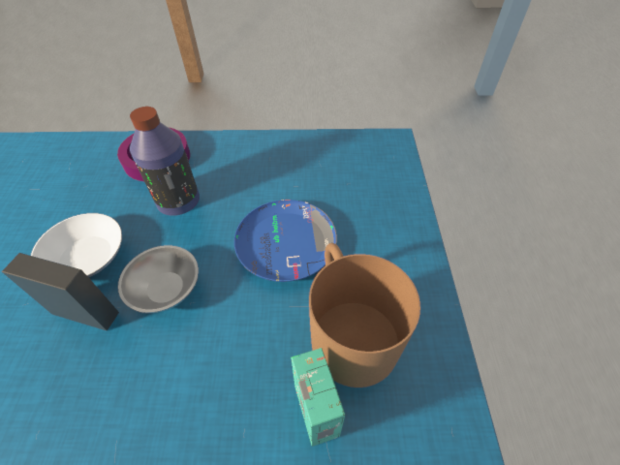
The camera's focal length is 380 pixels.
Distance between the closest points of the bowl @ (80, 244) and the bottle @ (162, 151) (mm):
56 millimetres
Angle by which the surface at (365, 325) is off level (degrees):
0°
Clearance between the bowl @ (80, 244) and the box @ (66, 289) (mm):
5 millimetres
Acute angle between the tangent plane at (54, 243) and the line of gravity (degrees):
46°
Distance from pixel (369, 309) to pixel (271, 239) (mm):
156 millimetres
